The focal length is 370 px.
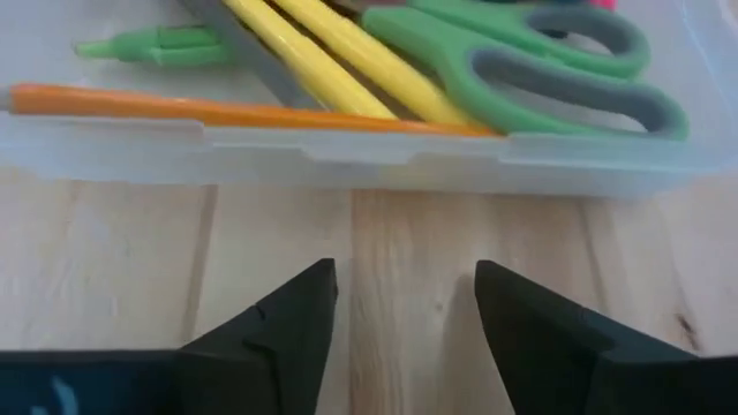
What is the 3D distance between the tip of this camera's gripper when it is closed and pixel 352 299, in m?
0.02

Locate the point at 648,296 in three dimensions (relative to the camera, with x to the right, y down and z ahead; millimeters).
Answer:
(88, 27, 117)

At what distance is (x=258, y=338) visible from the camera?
0.203ft

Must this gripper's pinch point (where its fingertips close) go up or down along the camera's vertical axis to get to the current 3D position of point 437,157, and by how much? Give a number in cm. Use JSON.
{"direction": "up", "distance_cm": 3.2}

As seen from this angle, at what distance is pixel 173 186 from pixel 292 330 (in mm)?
80

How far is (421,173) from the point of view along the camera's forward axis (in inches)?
4.27

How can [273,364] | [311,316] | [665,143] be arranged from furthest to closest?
[665,143]
[311,316]
[273,364]

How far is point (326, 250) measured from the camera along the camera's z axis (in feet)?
0.38

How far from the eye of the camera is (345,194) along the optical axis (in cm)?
12.5

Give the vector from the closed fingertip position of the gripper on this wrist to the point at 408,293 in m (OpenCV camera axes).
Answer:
(0.001, 0.006, 0.004)

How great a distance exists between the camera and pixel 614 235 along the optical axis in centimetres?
12.5

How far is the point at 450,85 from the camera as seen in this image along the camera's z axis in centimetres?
11.3

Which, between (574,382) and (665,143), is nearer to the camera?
(574,382)

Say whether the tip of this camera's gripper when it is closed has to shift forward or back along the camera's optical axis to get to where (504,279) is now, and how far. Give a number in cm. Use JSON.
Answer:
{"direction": "back", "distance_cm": 1.9}

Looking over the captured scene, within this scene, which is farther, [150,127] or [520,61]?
[520,61]

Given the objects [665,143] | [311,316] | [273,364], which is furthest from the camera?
[665,143]

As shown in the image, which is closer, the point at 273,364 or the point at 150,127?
the point at 273,364

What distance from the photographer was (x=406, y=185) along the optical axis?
120mm

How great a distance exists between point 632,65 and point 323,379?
138 mm

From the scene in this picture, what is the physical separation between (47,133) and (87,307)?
0.163ft

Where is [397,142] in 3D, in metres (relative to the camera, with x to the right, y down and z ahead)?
(0.007, -0.017, 0.092)

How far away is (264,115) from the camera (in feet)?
0.30

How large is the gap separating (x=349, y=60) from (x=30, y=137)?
8.8 centimetres

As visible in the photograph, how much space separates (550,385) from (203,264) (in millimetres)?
96

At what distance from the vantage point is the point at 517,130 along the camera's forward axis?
4.15 inches

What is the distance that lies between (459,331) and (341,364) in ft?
0.12

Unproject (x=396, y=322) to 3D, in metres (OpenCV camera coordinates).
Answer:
(0.008, 0.032, 0.109)
